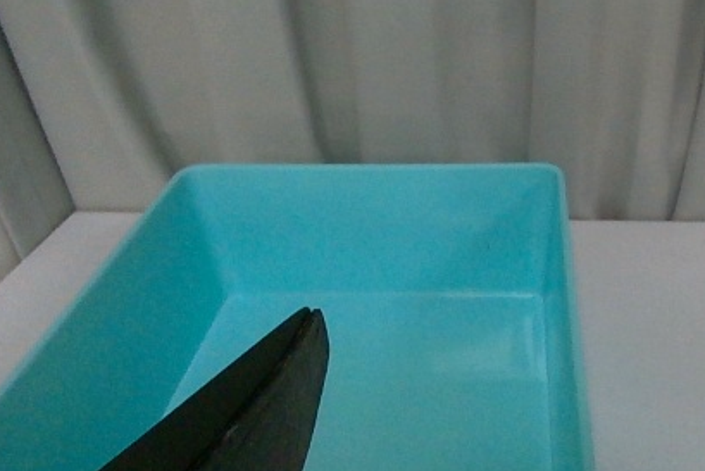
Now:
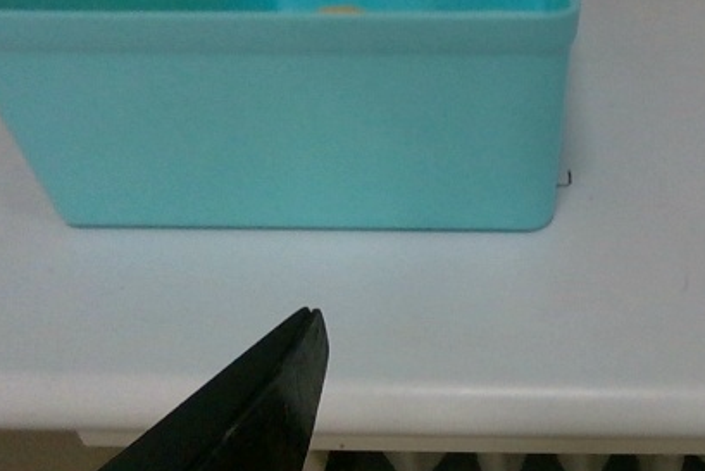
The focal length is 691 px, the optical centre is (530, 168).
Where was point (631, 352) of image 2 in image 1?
hidden
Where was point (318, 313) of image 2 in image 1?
on the gripper
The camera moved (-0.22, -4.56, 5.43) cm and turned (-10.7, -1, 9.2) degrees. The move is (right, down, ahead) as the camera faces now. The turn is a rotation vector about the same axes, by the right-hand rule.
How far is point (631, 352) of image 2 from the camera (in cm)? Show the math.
In image 1: hidden, so can't triangulate
Estimated depth ≈ 28.5 cm
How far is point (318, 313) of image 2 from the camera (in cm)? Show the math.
In image 1: it moves with the camera, so can't triangulate
Estimated depth ≈ 10.3 cm
